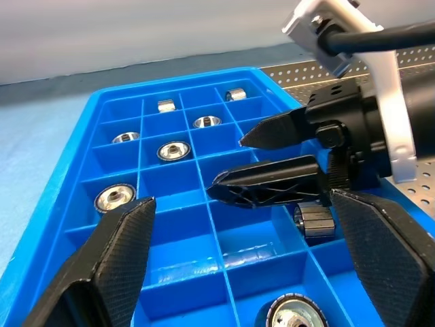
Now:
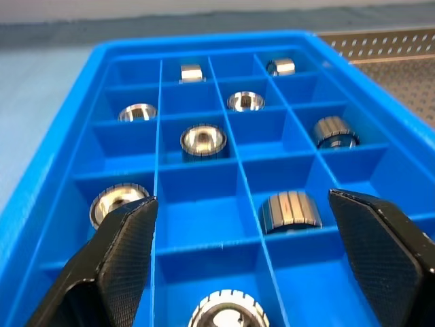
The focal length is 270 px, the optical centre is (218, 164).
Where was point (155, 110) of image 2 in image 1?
[139, 134]
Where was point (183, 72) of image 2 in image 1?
[160, 106]
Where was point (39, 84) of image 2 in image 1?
[50, 124]
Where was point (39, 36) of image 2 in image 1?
[45, 89]
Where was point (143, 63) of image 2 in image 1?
[129, 100]
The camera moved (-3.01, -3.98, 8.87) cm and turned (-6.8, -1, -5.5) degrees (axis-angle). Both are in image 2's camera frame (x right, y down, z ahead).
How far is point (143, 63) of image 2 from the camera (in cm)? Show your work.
Match in image 1: (129, 100)
Lens distortion: small
With the camera's turn undone = (129, 100) rotated by (6.8, 1, 5.5) degrees = (139, 57)
Shift in y = 57 - 63 = -6 px, too small to triangulate
Depth by eye: about 25.6 cm
